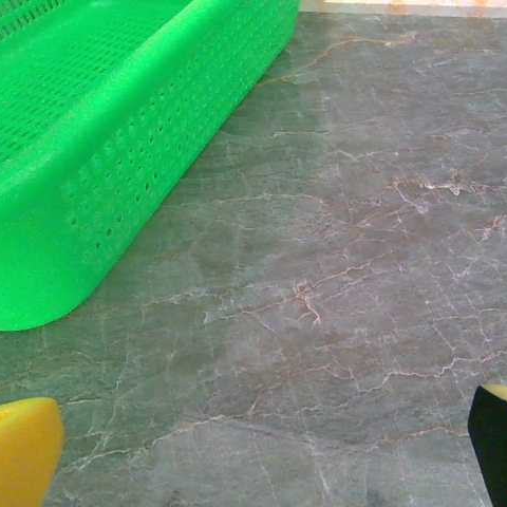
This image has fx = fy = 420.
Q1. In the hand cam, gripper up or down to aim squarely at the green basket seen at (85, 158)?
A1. up

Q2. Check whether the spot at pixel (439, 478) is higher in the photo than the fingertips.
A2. no

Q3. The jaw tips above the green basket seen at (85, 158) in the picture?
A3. no

